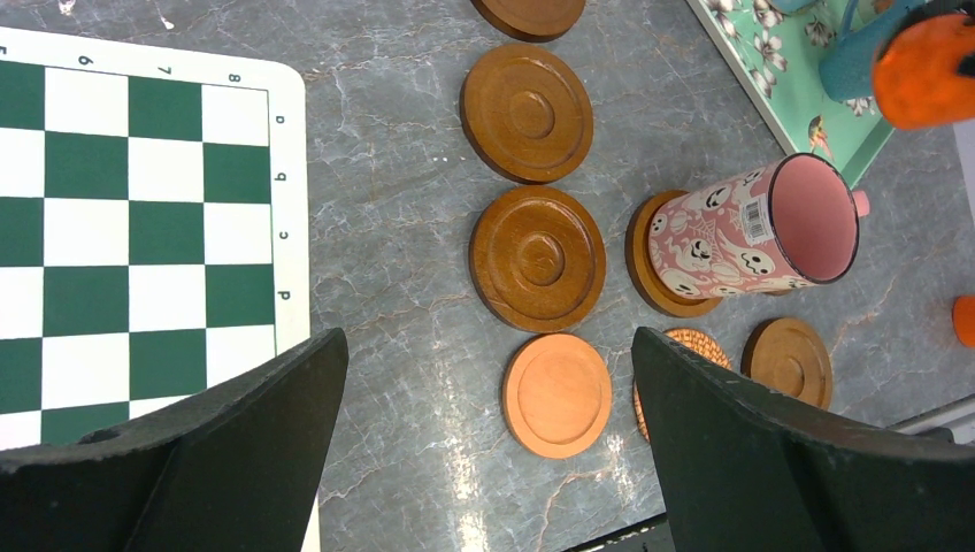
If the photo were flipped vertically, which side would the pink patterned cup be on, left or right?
Right
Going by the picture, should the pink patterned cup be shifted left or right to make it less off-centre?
Left
